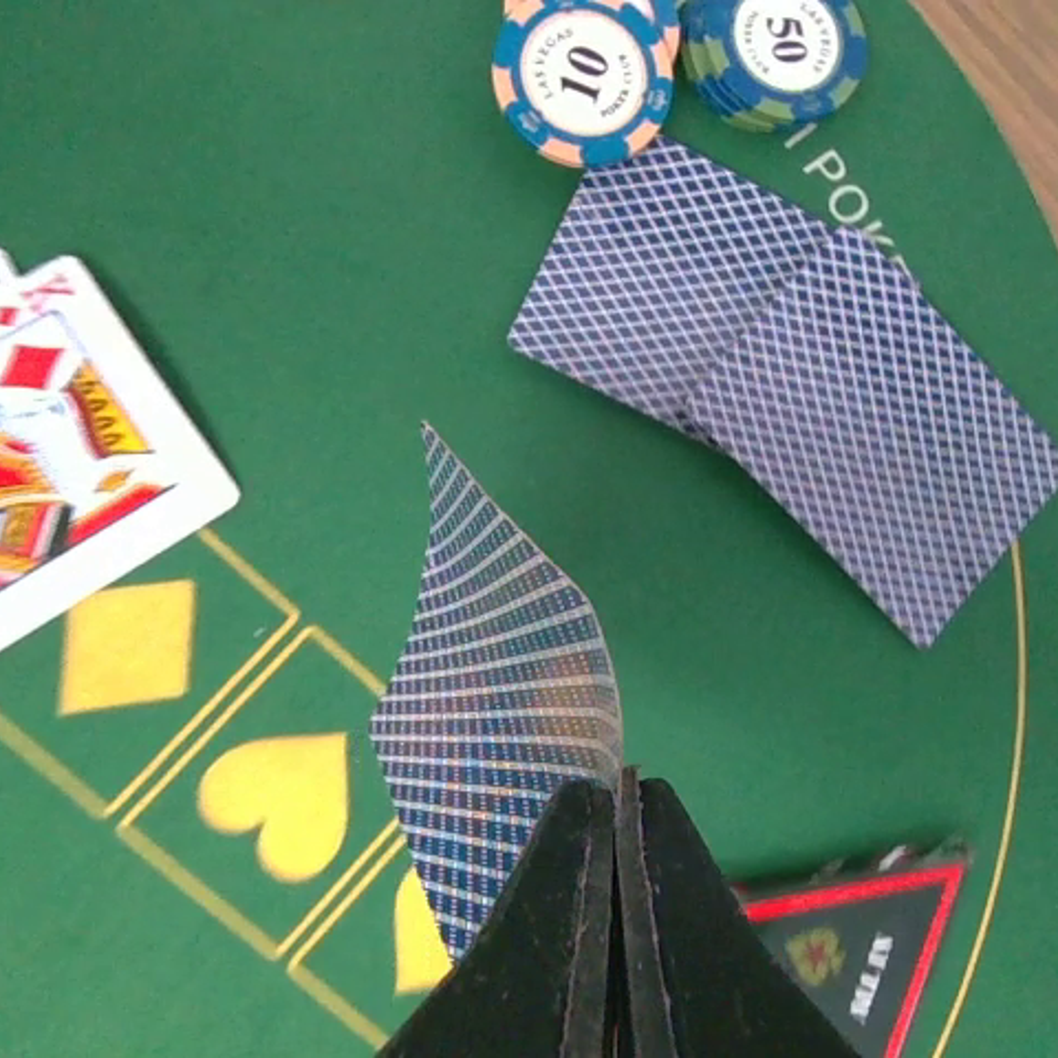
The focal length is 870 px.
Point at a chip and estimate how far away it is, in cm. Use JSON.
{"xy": [585, 67], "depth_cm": 18.8}
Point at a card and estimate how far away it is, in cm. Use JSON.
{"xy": [56, 463], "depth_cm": 17.0}
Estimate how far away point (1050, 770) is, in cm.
21.5
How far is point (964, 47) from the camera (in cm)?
22.3
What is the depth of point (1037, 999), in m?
0.211
